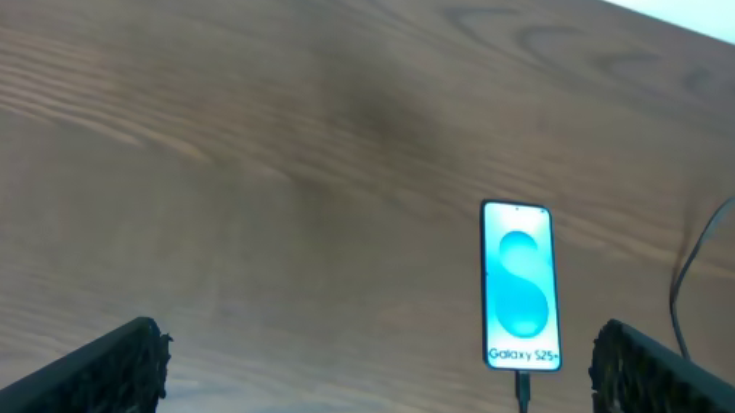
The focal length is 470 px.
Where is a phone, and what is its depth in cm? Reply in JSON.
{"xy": [517, 239], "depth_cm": 47.1}
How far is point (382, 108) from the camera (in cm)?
49.6
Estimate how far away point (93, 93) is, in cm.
42.9
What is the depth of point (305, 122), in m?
0.469
